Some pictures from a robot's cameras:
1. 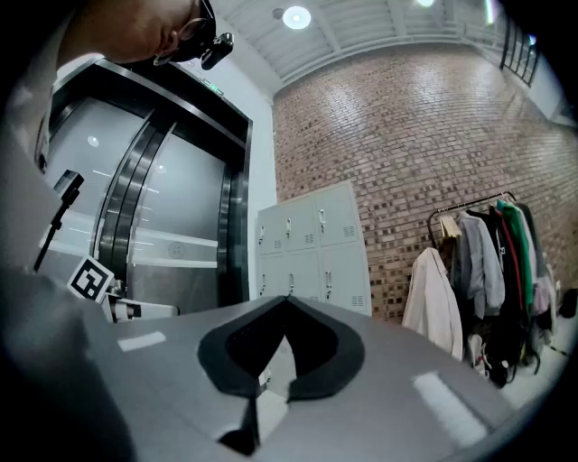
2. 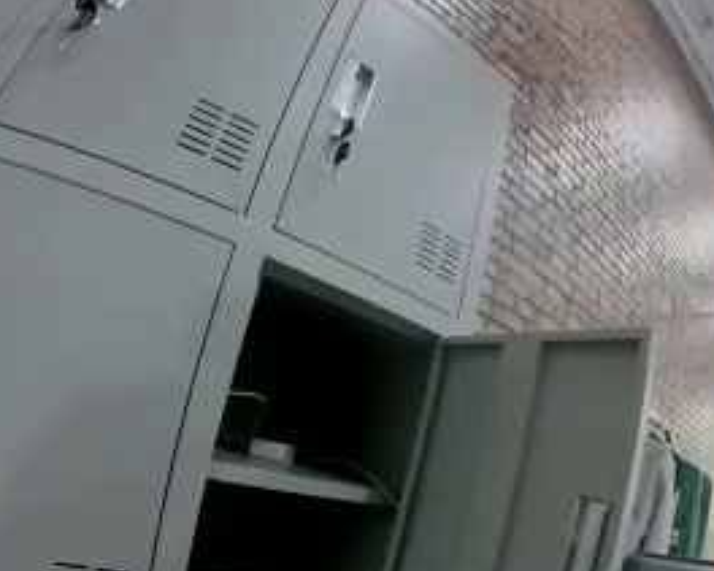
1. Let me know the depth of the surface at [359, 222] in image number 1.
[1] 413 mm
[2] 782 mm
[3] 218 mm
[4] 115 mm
2
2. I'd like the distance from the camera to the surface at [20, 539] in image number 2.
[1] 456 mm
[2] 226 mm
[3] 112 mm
2
